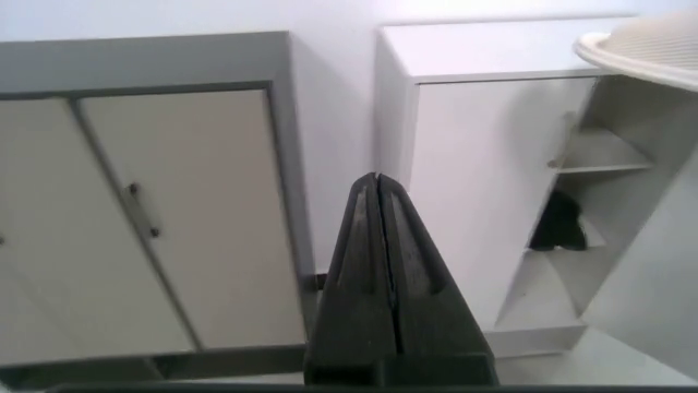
Input: How far does the camera sit from the white cabinet near (479,164), in centimetres? Answer in a sentence.
Output: The white cabinet near (479,164) is at a depth of 56.3 cm.
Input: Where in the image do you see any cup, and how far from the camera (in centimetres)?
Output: I'd need a view that shows the cup, and this one doesn't.
